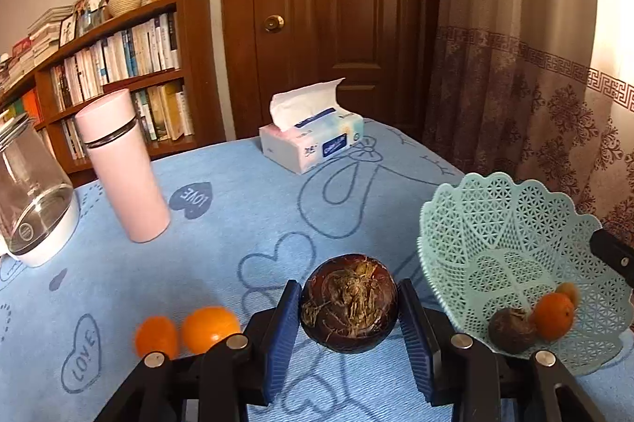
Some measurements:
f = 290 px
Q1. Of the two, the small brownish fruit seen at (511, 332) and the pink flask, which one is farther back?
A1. pink flask

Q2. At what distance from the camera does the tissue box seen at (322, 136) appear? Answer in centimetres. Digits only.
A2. 36.3

